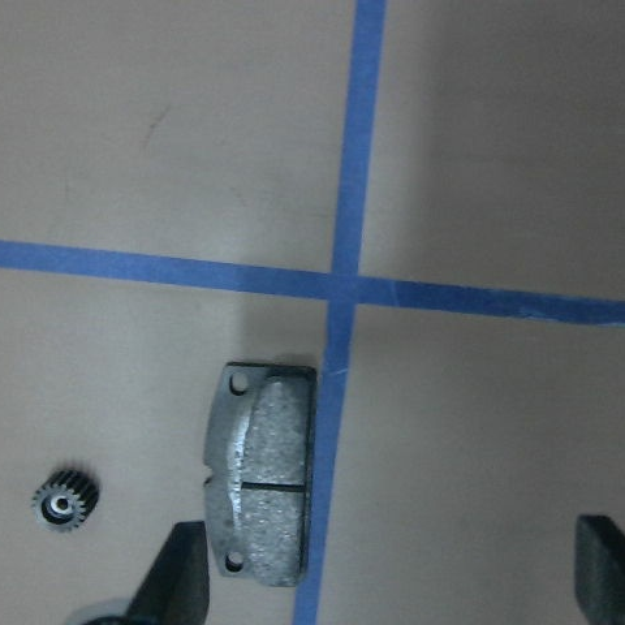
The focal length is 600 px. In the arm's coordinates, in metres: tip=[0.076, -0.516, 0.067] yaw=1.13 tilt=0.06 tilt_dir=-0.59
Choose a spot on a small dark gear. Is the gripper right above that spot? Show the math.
Small dark gear: pixel (64, 501)
Where the gripper would land: (376, 431)
Error right in the image ≈ -0.123 m
Error up in the image ≈ -0.027 m
Image right, in the arm's axes = (cos(yaw), sin(yaw)) = (cos(1.13), sin(1.13)) = (0.427, 0.904)
Image up, in the arm's axes = (-sin(yaw), cos(yaw)) = (-0.904, 0.427)
Move = error right × image right + error up × image up = -0.123 × (0.427, 0.904) + (-0.027) × (-0.904, 0.427) = (-0.028, -0.123) m
New position = tip + move = (0.076, -0.516) + (-0.028, -0.123) = (0.048, -0.639) m
Distance to move = √((-0.028)² + (-0.123)²) = 0.126 m
Lined up (within 0.02 m)? 0.126 ≥ 0.02, so no
